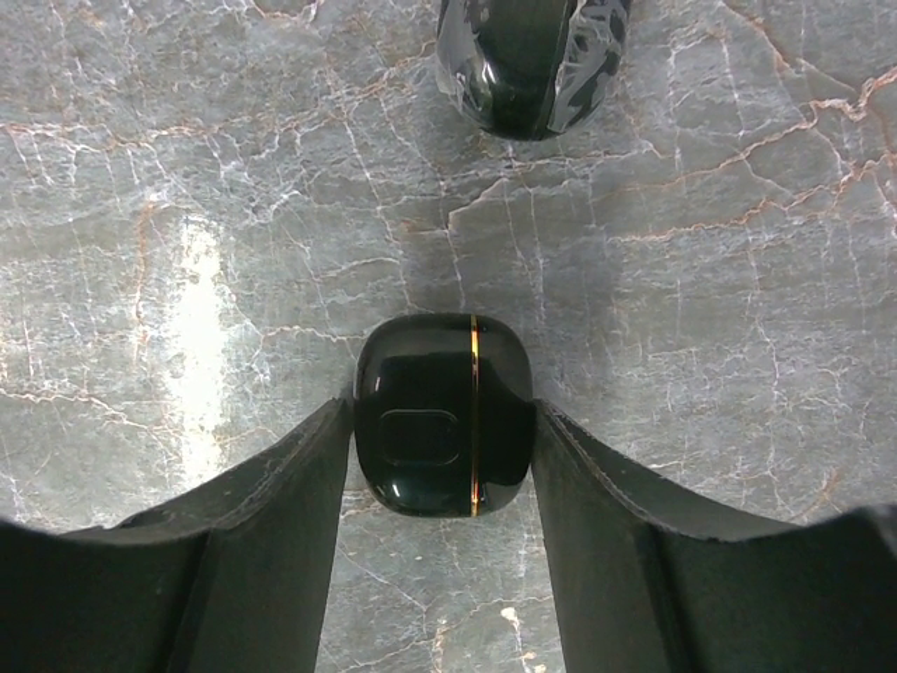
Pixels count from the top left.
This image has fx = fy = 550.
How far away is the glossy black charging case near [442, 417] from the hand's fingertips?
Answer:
1.9 cm.
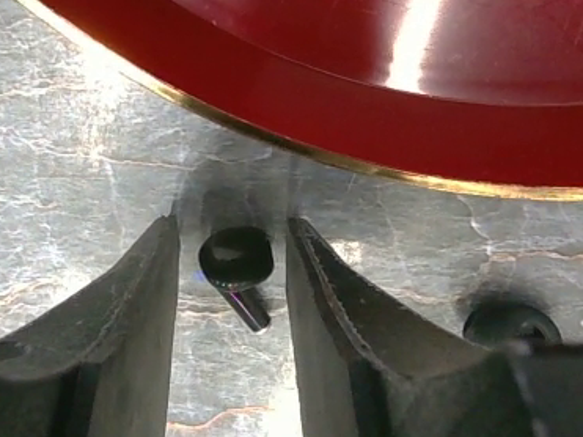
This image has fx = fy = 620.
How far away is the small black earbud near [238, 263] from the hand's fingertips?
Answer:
0.8 cm.
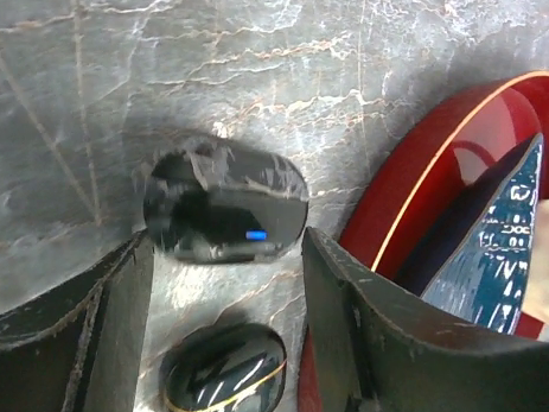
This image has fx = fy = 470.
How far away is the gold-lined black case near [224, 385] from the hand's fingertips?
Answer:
5.7 cm.
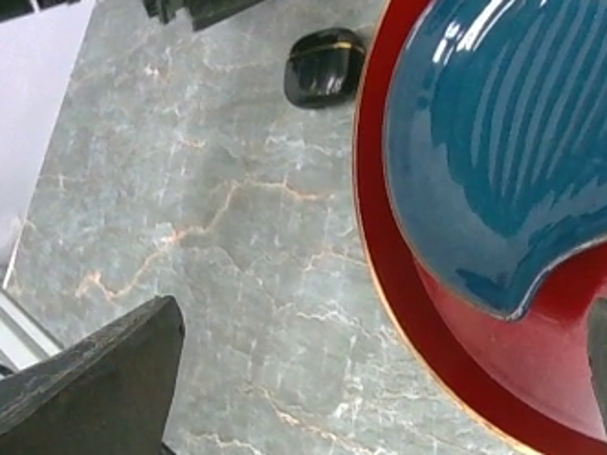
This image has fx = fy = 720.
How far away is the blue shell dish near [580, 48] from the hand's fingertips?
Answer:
18.5 cm.
